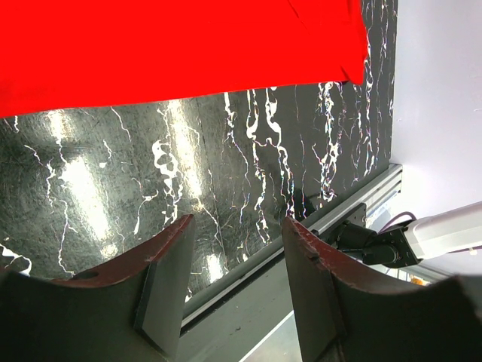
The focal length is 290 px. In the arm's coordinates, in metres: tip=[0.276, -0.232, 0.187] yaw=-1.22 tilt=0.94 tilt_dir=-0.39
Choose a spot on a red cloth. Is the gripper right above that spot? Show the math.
Red cloth: at (86, 53)
Spot straight below the gripper: (112, 172)
Gap right in the image ~ -0.016 m
Gap up in the image ~ 0.102 m
Image right, in the arm's axes = (cos(yaw), sin(yaw)) = (cos(-1.22), sin(-1.22)) = (0.344, -0.939)
Image up, in the arm's axes = (-sin(yaw), cos(yaw)) = (0.939, 0.344)
Move = gap right * image right + gap up * image up = -0.016 * (0.344, -0.939) + 0.102 * (0.939, 0.344) = (0.090, 0.050) m
Target = tip + move = (0.276, -0.232) + (0.090, 0.050) = (0.366, -0.182) m
Length of the move = sqrt(0.090**2 + 0.050**2) = 0.103 m
Lined up (within 0.02 m)? 0.103 >= 0.02, so no
